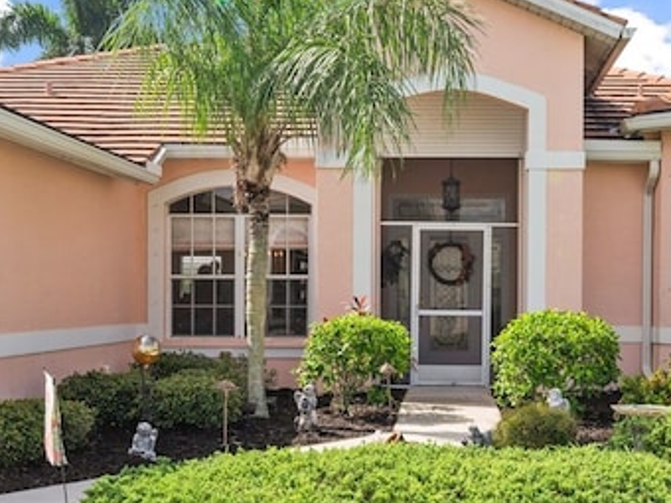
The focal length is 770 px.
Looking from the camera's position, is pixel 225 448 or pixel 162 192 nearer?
pixel 225 448

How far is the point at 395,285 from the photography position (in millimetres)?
13347

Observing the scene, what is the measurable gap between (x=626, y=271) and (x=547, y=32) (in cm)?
395

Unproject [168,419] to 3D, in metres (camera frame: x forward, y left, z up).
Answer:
(9.51, 1.97, -2.02)

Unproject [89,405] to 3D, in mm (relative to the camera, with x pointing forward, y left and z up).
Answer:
(9707, 2918, -1871)

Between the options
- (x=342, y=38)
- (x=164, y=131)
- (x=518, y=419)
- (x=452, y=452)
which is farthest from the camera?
(x=164, y=131)

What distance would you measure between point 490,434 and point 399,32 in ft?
15.3

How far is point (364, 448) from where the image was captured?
6133 millimetres

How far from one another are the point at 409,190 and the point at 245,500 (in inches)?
374

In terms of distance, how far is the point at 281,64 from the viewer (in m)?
8.90

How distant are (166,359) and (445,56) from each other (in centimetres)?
597

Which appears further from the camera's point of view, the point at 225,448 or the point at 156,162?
the point at 156,162

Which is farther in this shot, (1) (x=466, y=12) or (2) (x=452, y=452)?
(1) (x=466, y=12)

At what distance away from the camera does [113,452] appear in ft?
27.8

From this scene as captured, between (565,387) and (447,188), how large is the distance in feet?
16.3

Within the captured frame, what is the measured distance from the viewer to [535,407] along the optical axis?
751 centimetres

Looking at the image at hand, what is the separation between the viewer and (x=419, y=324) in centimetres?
1292

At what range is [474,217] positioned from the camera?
44.1ft

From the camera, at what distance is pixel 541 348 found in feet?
30.2

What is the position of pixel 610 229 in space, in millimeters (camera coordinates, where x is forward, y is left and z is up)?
(11991, -4449, 365)

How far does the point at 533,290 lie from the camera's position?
11124mm

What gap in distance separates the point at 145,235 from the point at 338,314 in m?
3.79

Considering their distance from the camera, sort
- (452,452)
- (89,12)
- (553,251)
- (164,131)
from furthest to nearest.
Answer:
(89,12) → (164,131) → (553,251) → (452,452)
